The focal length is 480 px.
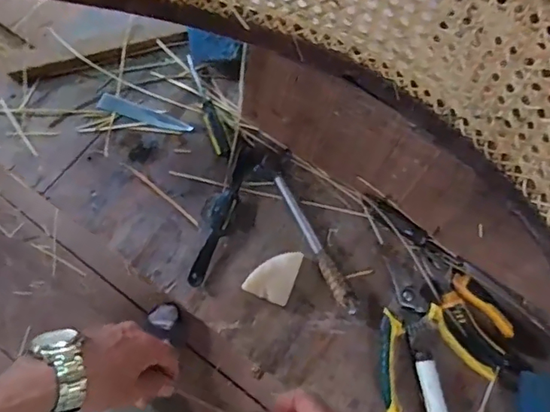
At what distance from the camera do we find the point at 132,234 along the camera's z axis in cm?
63.3

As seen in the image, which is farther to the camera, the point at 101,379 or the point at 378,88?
the point at 378,88

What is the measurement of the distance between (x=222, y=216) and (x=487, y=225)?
1.067ft

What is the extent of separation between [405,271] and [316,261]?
12.0 cm

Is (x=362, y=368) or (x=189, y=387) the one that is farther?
(x=189, y=387)

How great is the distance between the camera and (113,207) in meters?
0.643

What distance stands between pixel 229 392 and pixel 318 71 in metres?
0.919

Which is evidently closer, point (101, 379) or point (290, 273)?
point (101, 379)

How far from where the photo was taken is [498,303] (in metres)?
0.612

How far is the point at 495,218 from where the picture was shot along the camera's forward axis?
54.2 cm

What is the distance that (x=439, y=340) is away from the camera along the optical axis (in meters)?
0.596

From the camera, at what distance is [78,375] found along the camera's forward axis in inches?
15.70

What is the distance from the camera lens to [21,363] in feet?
1.317

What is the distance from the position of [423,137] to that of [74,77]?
0.506 meters

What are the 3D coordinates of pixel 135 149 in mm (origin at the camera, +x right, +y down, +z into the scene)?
(-199, -80, 674)

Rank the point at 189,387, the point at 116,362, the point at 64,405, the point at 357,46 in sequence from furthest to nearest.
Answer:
the point at 189,387 > the point at 357,46 > the point at 116,362 > the point at 64,405

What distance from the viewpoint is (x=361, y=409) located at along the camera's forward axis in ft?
1.909

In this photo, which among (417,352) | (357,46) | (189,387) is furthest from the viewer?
(189,387)

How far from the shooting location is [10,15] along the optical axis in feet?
5.084

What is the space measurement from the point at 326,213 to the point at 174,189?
21.2cm

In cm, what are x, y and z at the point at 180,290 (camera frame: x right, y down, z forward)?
(-12.2, 10.8, 61.3)

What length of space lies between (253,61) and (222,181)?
6.63 inches

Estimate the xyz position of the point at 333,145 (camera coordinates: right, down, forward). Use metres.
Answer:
(0.076, -0.079, 0.618)
